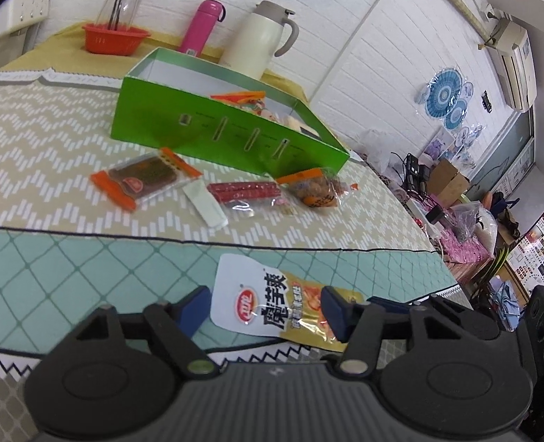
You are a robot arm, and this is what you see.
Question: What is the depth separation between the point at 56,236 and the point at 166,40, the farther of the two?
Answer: About 422 millimeters further away.

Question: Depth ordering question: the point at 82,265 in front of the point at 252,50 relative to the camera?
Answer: Yep

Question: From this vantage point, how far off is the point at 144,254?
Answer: 158 millimeters from the camera.

